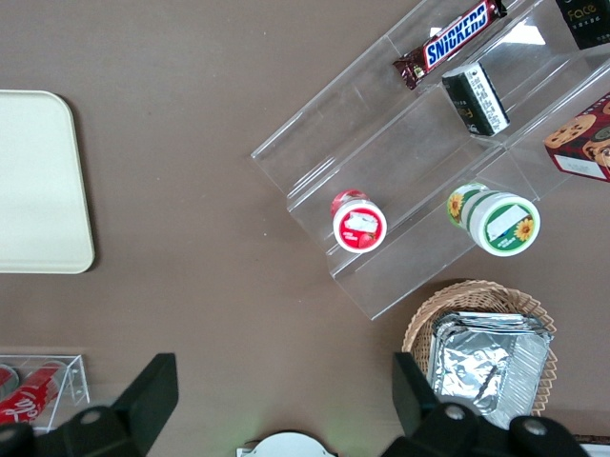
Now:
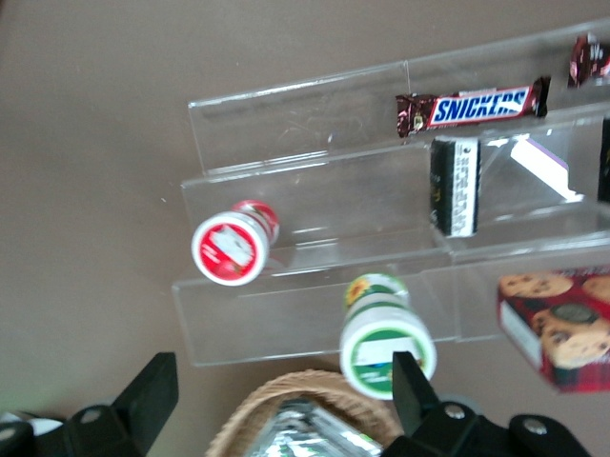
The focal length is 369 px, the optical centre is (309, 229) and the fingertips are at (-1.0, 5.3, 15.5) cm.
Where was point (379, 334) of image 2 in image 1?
[495, 214]
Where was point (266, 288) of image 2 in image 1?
[390, 239]
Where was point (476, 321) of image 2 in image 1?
[541, 180]
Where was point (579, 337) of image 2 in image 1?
out of view
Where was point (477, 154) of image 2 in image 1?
[483, 71]
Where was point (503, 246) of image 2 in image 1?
[533, 119]
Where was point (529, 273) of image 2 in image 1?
[561, 127]
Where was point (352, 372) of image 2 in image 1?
[491, 247]
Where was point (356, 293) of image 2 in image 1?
[457, 206]
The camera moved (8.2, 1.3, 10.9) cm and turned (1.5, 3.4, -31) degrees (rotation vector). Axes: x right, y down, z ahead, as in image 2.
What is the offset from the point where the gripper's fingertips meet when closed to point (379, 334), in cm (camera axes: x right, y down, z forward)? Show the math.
Same point in image 1: (495, 214)
Lens distortion: small
Corrected for the turn = (495, 214) rotated by (-1.5, -3.4, 31) degrees = (449, 313)
Parallax in x = 449 − 379 = 70 px
Pixels from centre = 449 − 309 = 140 px
Depth = (focal length × move right − pixels from centre × move ahead) ÷ parallax = (369 × 8.2 − 140 × 10.9) ÷ 70 = (3025.8 − 1526) ÷ 70 = 1499.8 ÷ 70 = 21.4 cm
Right of the camera = (x − centre x) × depth ÷ focal length = (379 − 309) × 21.4 ÷ 369 = 4.1 cm
Down from the camera = (y − centre y) × depth ÷ focal length = (334 − 229) × 21.4 ÷ 369 = 6.1 cm
Offset = (right, down, depth) − fingertips = (4.1, 6.1, 21.4) − (-1.0, 5.3, 15.5) = (5.1, 0.8, 5.9) cm
Would the fingertips close on that exact spot? no
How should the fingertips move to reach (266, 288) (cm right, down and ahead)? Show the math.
Same point in image 1: (390, 239)
Lens distortion: small
Corrected for the turn = (390, 239) rotated by (-1.5, -3.4, 31) degrees = (349, 282)
Parallax in x = 349 − 266 = 83 px
Pixels from centre = 349 − 309 = 40 px
Depth = (focal length × move right − pixels from centre × move ahead) ÷ parallax = (369 × 8.2 − 40 × 10.9) ÷ 83 = (3025.8 − 436) ÷ 83 = 2589.8 ÷ 83 = 31.2 cm
Right of the camera = (x − centre x) × depth ÷ focal length = (266 − 309) × 31.2 ÷ 369 = -3.6 cm
Down from the camera = (y − centre y) × depth ÷ focal length = (288 − 229) × 31.2 ÷ 369 = 5.0 cm
Offset = (right, down, depth) − fingertips = (-3.6, 5.0, 31.2) − (-1.0, 5.3, 15.5) = (-2.6, -0.3, 15.7) cm
Would the fingertips close on that exact spot? no
